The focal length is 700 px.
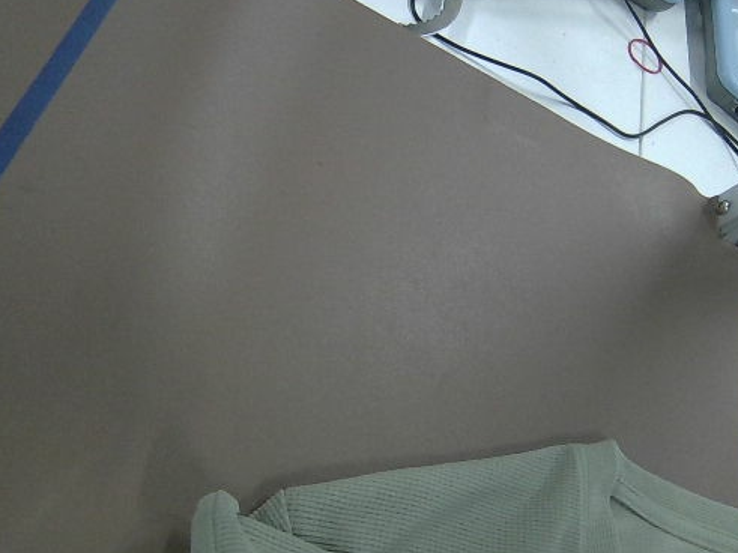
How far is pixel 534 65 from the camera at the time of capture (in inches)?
24.53

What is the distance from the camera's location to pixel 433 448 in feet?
0.97

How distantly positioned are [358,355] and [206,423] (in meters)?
0.07

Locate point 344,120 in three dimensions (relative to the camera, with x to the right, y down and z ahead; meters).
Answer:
(-0.012, -0.078, 0.351)

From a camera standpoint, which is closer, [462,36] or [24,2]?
[24,2]

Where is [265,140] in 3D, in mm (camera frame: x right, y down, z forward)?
(-48, -63, 324)

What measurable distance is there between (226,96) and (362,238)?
3.61 inches

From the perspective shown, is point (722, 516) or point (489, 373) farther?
point (722, 516)

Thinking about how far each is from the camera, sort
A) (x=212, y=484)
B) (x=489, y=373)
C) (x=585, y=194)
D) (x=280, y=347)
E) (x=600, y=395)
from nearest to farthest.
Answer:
1. (x=212, y=484)
2. (x=280, y=347)
3. (x=489, y=373)
4. (x=600, y=395)
5. (x=585, y=194)

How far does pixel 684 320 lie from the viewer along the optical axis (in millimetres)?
401

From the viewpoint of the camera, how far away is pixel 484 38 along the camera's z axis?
60.8cm

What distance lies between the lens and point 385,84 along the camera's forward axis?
374 mm

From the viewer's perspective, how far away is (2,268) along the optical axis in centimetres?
24.7

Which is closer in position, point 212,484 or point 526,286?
point 212,484

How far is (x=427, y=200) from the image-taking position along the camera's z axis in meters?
0.35

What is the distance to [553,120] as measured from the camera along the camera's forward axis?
424mm

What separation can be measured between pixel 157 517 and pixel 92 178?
0.445 ft

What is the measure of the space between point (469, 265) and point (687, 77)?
0.50 metres

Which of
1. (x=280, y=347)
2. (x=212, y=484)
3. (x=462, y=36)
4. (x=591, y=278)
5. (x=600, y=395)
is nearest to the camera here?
(x=212, y=484)

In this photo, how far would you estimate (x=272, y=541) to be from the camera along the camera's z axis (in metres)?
0.25

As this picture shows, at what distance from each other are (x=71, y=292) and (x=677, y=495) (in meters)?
0.29

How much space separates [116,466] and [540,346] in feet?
0.67

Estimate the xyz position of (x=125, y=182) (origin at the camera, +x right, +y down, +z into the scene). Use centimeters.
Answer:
(-10.0, -3.9, 28.3)
